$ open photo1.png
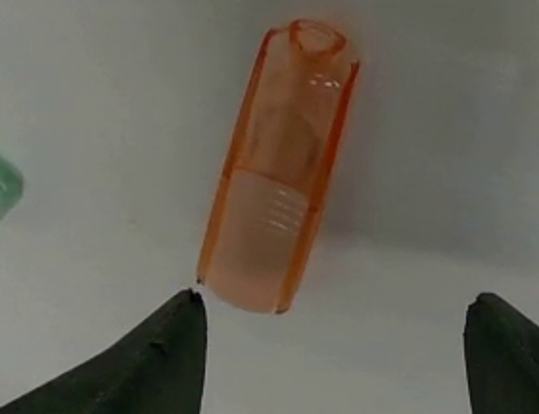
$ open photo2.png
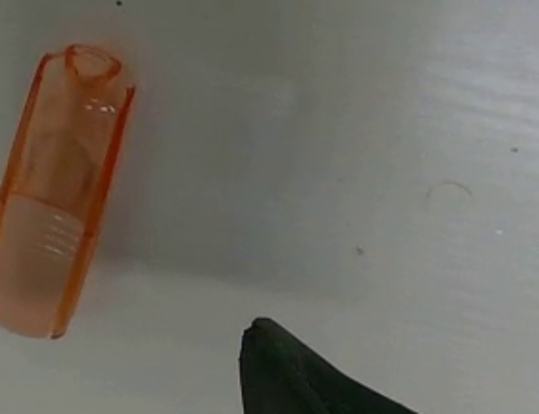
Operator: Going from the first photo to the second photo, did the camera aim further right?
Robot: yes
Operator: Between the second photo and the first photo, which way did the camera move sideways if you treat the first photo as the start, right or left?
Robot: right
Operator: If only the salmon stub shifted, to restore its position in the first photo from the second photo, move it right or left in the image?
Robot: right
